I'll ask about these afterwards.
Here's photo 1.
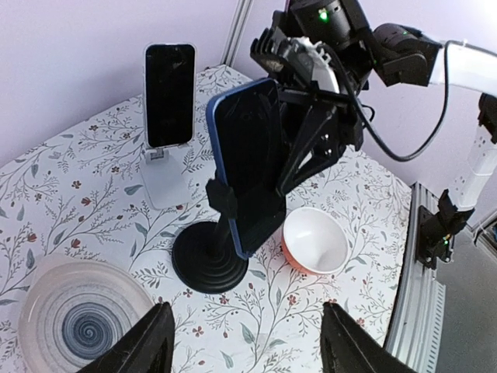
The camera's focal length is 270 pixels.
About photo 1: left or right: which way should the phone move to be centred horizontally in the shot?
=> right
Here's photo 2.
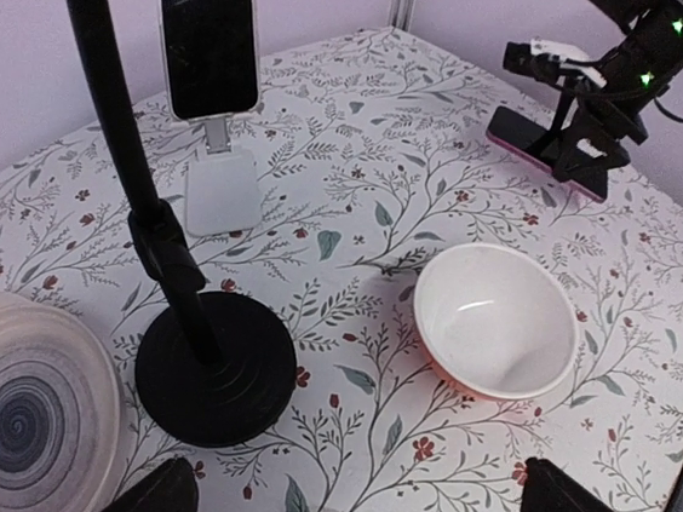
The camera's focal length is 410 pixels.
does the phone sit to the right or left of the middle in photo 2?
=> left
